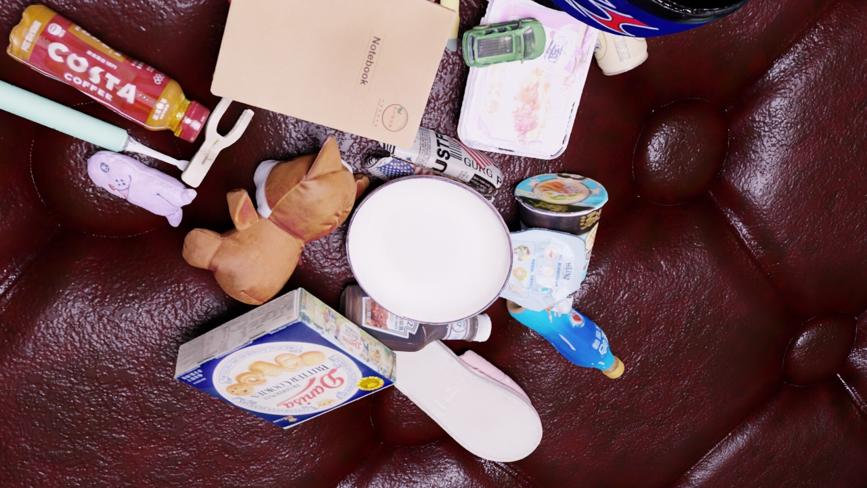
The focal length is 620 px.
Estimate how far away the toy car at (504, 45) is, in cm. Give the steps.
Edges: (462, 49), (545, 36)
Actual size ≈ 8.8 cm
Size in the image = √((545 - 462)² + (49 - 36)²) = 84 px
Depth = focal length × actual size / size in the image = 620 × 8.8 / 84 = 65.0 cm
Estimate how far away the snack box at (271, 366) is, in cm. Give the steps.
Edges: (175, 377), (395, 360)
Actual size ≈ 25.6 cm
Size in the image = √((395 - 175)² + (377 - 360)²) = 221 px
Depth = focal length × actual size / size in the image = 620 × 25.6 / 221 = 71.8 cm
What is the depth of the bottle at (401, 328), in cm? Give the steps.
Edges: (340, 303), (488, 337)
Actual size ≈ 19.4 cm
Size in the image = √((488 - 340)² + (337 - 303)²) = 152 px
Depth = focal length × actual size / size in the image = 620 × 19.4 / 152 = 79.1 cm
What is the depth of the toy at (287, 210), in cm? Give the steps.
Edges: (333, 136), (201, 268)
Actual size ≈ 20.4 cm
Size in the image = √((333 - 201)² + (268 - 136)²) = 187 px
Depth = focal length × actual size / size in the image = 620 × 20.4 / 187 = 67.6 cm
